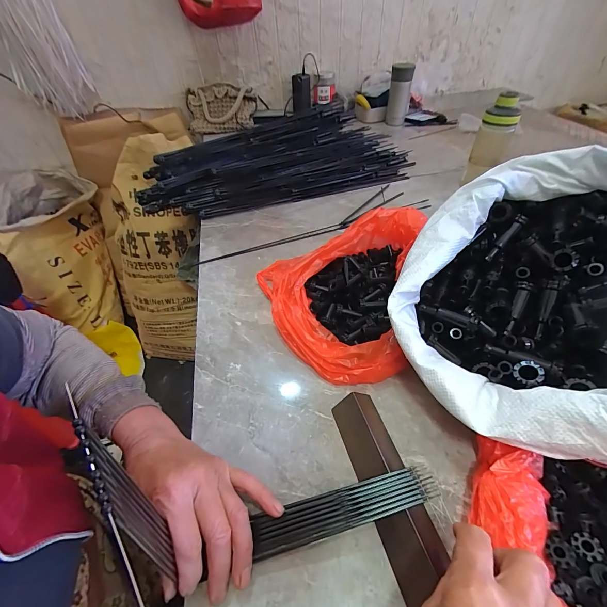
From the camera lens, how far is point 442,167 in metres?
0.83

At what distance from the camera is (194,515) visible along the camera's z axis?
0.24 metres

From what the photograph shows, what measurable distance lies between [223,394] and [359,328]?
0.633 feet

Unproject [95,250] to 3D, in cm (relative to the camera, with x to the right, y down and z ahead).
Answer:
(-94.4, -24.0, 137.0)

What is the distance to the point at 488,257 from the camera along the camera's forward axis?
0.38 meters

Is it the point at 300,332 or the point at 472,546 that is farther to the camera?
the point at 300,332

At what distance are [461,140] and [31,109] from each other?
1.62 metres

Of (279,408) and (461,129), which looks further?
(461,129)

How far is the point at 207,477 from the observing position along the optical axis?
10.22 inches

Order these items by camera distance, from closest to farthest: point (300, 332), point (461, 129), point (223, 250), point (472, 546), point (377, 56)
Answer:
point (472, 546), point (300, 332), point (223, 250), point (461, 129), point (377, 56)

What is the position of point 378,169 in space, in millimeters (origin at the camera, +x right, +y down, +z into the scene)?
(200, -356, 804)

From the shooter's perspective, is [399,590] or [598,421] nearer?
[598,421]

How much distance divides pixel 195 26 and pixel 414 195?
3.705 ft

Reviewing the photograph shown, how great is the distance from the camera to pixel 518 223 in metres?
0.37

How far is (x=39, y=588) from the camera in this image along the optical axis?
0.21 metres

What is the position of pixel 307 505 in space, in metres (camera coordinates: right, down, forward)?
(0.004, 0.184, 0.276)

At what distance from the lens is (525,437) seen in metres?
0.25

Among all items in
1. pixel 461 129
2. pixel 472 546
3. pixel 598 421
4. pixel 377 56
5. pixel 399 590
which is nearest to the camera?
pixel 472 546

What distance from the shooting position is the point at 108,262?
4.742ft

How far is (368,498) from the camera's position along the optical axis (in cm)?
27.0

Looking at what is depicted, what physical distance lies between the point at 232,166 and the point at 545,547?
823mm

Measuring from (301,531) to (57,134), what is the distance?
1658 mm

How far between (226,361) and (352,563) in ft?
0.84
